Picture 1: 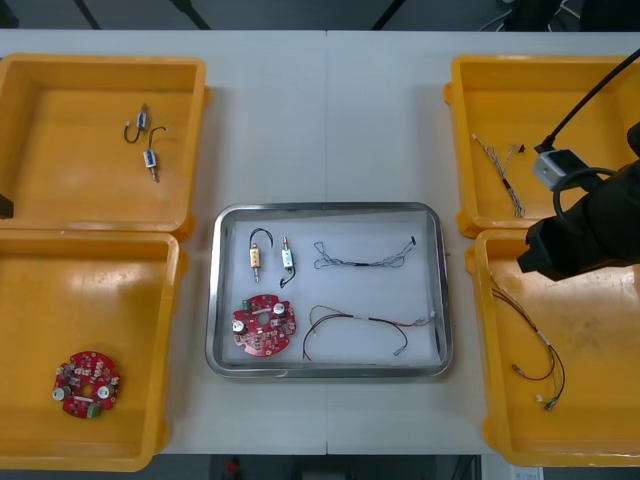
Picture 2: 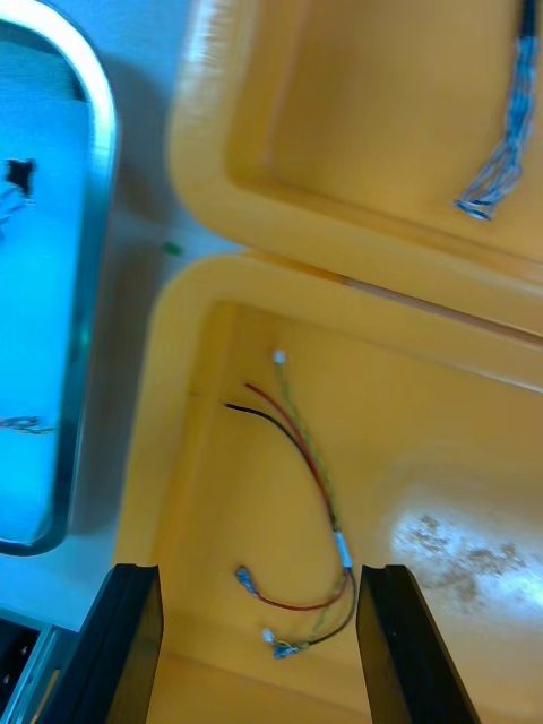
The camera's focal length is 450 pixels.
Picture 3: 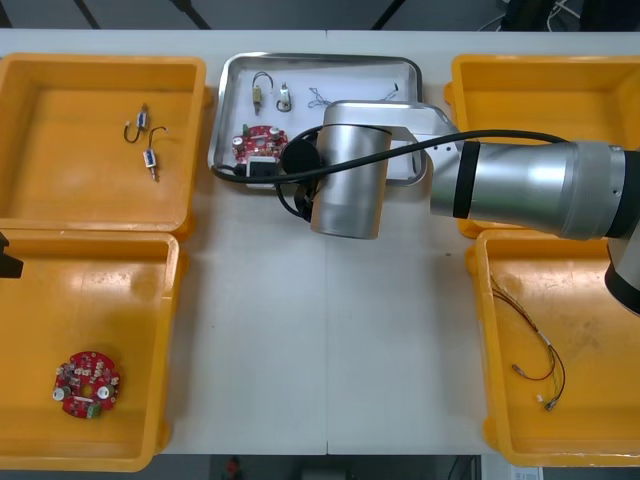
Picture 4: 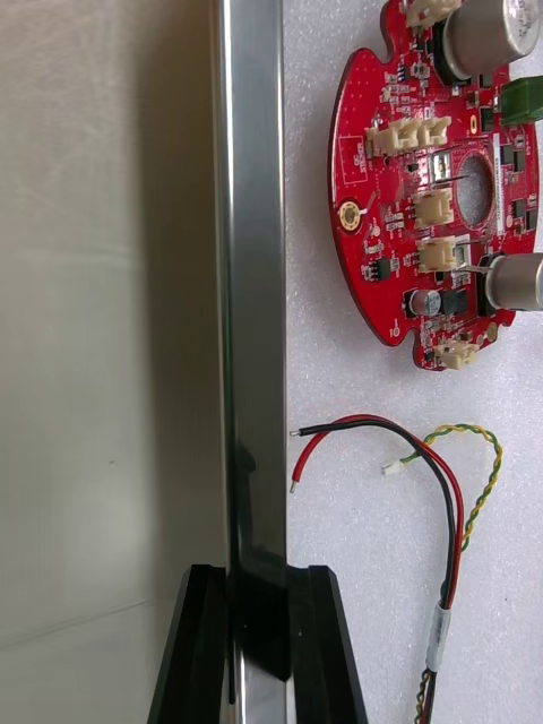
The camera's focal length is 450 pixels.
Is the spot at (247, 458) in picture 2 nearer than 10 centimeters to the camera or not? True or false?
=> False
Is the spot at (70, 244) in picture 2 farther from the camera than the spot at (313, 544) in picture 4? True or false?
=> True
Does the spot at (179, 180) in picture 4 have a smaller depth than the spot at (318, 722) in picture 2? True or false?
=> True
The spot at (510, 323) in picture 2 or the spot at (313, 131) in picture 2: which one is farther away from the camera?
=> The spot at (313, 131) in picture 2
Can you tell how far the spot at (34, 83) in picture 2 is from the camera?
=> 18.0 centimeters
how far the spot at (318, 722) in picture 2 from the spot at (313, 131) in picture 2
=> 35.3 centimeters
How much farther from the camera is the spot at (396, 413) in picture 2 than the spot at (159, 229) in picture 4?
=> 10.6 centimeters
